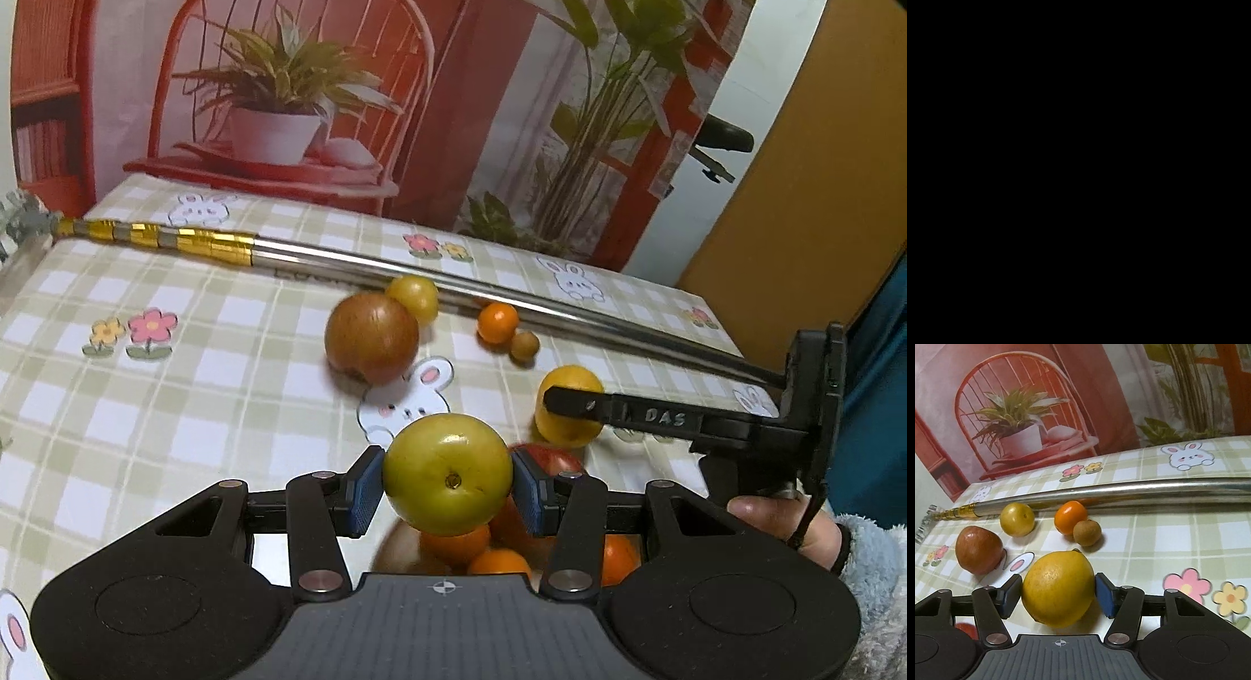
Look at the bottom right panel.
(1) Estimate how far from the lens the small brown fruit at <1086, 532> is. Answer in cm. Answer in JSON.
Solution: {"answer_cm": 20.5}
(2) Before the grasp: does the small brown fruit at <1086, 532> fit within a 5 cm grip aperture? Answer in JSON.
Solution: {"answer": true}
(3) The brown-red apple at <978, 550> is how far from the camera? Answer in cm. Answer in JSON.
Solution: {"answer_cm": 23.0}
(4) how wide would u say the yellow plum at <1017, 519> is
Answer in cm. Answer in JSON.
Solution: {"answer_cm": 4.7}
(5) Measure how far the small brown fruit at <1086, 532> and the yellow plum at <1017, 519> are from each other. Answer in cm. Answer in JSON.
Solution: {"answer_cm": 9.7}
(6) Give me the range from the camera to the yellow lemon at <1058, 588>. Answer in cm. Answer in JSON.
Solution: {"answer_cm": 11.5}
